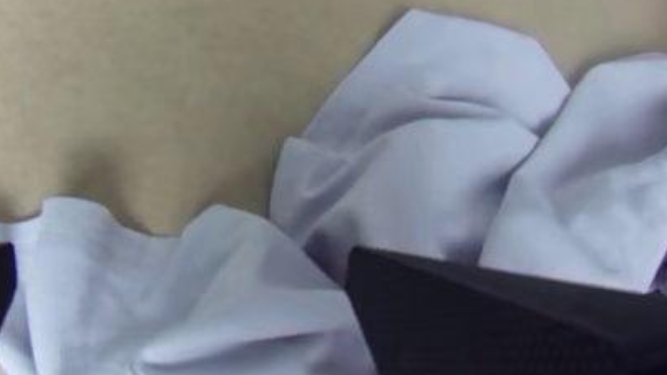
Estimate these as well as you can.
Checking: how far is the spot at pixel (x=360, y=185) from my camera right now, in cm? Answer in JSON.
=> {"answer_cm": 21}
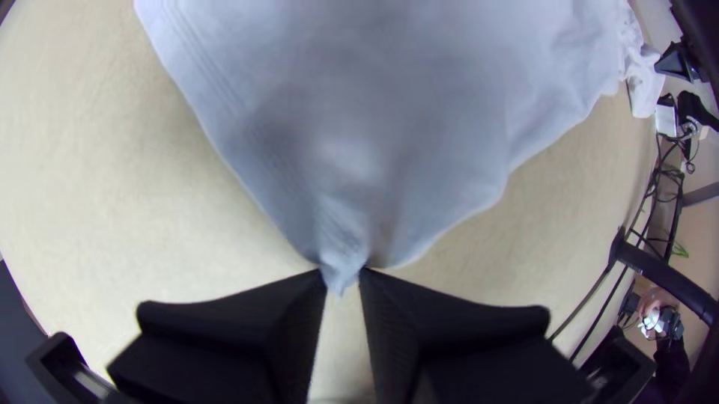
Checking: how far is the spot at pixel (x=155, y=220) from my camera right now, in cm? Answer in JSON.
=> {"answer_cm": 10}
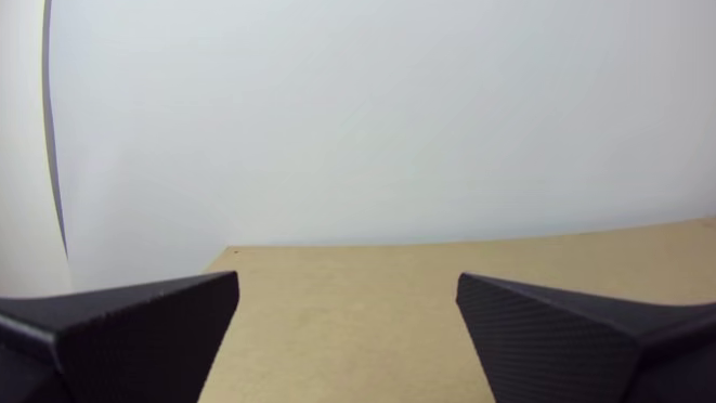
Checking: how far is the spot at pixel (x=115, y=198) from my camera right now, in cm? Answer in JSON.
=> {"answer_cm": 57}
